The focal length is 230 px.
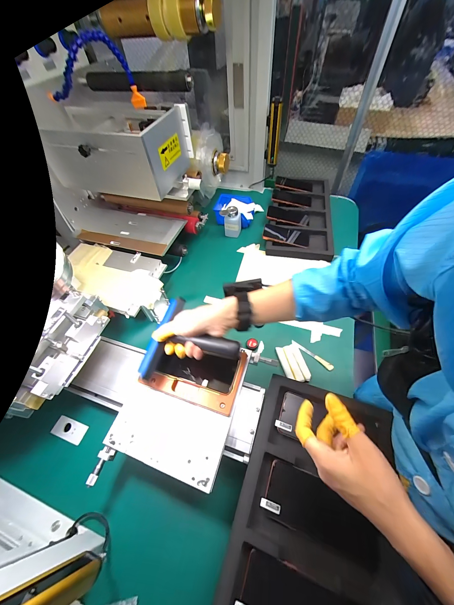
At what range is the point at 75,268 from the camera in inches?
23.95

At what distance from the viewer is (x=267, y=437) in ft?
1.308

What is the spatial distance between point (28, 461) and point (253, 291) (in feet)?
1.881

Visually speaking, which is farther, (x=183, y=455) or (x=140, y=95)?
(x=140, y=95)

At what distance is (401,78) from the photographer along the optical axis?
2.505ft

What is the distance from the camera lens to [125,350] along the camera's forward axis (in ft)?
1.707

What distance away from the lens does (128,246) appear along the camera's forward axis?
0.641 meters

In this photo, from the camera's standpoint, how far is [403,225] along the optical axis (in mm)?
240

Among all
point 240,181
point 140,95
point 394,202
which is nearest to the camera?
point 140,95

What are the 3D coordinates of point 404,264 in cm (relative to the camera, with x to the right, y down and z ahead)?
(17.6, -3.8, 22.5)

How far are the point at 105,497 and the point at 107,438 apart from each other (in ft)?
0.461

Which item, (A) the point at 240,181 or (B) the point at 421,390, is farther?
(A) the point at 240,181

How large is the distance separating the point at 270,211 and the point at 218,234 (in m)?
0.215

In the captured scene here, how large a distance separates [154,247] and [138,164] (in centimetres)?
20.2

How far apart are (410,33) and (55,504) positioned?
5.452 ft

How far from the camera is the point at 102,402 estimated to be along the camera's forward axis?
1.526 feet

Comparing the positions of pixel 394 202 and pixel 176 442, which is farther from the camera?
pixel 394 202

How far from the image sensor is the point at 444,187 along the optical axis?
0.724 ft

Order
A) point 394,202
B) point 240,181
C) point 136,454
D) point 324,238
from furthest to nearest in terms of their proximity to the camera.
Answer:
point 394,202, point 240,181, point 324,238, point 136,454

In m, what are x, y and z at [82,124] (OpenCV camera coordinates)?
(-0.373, -0.461, 0.588)

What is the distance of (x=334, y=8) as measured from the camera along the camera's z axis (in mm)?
710

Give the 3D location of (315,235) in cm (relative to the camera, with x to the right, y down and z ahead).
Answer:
(30.4, -22.8, 77.9)

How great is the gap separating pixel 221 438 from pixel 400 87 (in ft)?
4.012
